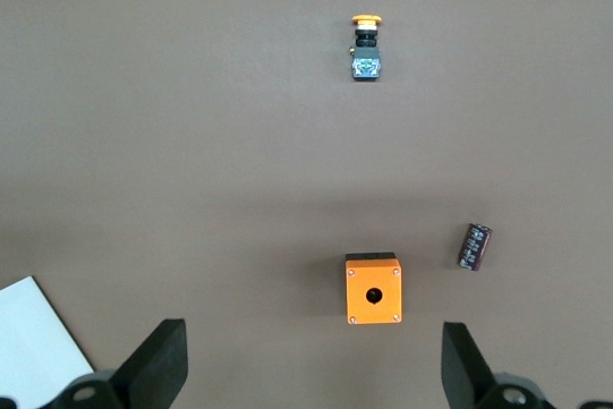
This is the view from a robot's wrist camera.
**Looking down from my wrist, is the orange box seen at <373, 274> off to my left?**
No.

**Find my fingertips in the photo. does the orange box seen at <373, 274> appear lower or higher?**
Higher.

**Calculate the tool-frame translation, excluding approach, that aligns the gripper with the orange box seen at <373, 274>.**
4.9 cm to the right / 12.0 cm down.

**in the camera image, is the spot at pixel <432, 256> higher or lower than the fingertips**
Higher.

